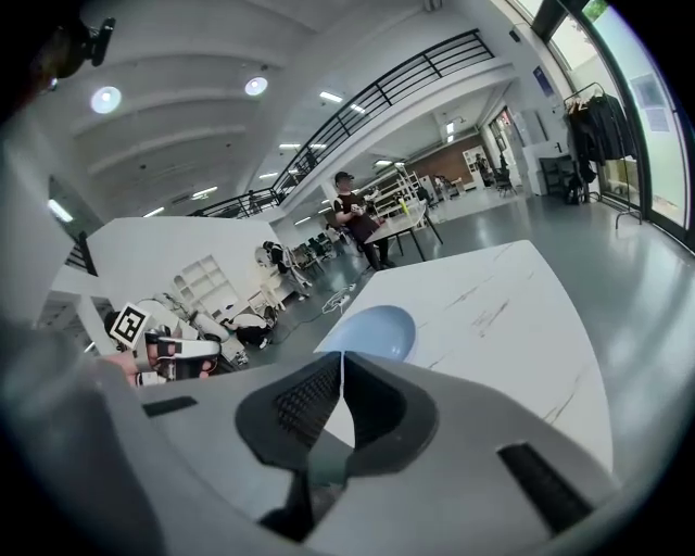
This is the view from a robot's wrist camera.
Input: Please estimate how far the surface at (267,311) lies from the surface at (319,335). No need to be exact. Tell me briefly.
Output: approx 1.8 m
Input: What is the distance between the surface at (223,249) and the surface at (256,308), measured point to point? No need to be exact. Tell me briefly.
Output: Estimated: 1.5 m.
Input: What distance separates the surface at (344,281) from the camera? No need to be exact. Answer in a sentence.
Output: The depth is 3.3 m.
